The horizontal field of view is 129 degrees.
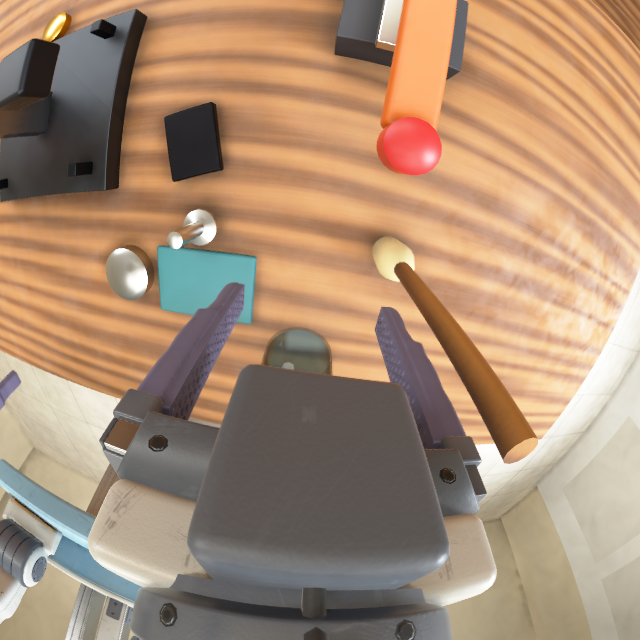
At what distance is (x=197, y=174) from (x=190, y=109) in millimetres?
76

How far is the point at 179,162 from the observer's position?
24.8 centimetres

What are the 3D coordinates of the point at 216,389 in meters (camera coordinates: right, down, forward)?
(-0.162, 0.108, 0.416)

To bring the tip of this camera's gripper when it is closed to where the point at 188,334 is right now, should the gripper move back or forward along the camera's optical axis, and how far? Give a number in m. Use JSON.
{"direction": "back", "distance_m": 0.062}

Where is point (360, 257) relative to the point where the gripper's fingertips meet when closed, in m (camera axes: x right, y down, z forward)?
(0.051, -0.064, 0.148)

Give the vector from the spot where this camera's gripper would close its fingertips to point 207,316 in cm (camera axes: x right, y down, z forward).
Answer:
(-4.5, 0.6, -4.8)

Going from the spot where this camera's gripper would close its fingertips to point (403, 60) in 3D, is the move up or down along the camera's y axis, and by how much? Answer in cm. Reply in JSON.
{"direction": "up", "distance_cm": 15.1}

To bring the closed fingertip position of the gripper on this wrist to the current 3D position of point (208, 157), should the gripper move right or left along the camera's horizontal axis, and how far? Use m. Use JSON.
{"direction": "left", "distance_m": 0.111}

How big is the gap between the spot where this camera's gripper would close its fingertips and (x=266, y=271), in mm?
174

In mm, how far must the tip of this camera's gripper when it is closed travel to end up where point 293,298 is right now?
177

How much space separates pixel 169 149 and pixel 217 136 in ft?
0.186

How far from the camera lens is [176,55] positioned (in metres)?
0.193

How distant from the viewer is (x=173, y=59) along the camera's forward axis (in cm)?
19.5

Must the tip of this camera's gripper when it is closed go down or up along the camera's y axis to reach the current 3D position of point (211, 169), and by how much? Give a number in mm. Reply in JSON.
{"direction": "up", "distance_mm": 150}

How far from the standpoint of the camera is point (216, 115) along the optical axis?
233mm

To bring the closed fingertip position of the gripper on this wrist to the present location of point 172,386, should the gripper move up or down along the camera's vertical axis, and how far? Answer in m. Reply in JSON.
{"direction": "down", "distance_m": 0.029}

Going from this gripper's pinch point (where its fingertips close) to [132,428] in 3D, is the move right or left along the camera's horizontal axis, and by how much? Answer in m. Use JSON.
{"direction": "left", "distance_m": 0.045}

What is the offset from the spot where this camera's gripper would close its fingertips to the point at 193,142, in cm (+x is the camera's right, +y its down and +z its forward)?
(-12.8, -17.9, 7.0)

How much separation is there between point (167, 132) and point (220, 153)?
6.9 cm

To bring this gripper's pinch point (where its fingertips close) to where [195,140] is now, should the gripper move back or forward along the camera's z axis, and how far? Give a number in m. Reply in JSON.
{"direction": "forward", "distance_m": 0.069}
